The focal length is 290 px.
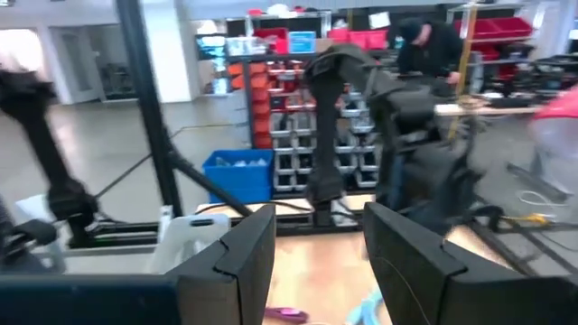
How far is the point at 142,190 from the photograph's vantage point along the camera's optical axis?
2.836 meters

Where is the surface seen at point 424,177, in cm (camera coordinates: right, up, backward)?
(15.4, -1.5, -33.4)

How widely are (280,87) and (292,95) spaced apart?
5.59 inches

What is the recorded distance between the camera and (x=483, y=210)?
721mm

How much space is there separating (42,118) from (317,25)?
12.032ft

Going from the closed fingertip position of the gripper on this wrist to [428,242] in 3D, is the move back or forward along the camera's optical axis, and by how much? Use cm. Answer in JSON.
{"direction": "back", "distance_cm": 3.7}

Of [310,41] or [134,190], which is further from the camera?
[134,190]

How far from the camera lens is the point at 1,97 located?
56.0 centimetres

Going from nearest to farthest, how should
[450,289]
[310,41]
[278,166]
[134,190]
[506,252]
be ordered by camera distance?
[450,289] → [506,252] → [310,41] → [278,166] → [134,190]

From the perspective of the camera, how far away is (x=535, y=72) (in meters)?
2.455

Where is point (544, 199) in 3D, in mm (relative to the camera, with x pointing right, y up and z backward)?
(2098, -284, -2392)

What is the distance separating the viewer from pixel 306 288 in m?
0.567

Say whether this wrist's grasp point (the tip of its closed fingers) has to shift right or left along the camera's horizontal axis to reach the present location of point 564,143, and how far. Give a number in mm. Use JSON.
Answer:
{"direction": "right", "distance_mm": 194}

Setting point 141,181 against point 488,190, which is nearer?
point 488,190

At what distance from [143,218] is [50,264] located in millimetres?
1221

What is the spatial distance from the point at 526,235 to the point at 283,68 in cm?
213.3

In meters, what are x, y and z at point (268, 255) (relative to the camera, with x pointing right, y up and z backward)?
(-0.006, -0.027, -0.088)

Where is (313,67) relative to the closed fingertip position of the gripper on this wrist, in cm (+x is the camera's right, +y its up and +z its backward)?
(3.4, 20.2, -44.0)

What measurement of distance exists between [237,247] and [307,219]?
2.332 ft

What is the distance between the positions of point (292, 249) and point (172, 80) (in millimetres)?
5338

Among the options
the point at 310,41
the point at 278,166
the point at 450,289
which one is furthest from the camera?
the point at 278,166

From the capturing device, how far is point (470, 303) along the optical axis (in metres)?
0.051

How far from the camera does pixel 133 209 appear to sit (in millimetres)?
2514

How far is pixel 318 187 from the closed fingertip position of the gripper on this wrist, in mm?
568

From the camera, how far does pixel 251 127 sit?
2.702m

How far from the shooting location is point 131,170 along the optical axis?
10.799ft

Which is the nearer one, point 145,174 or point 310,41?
point 310,41
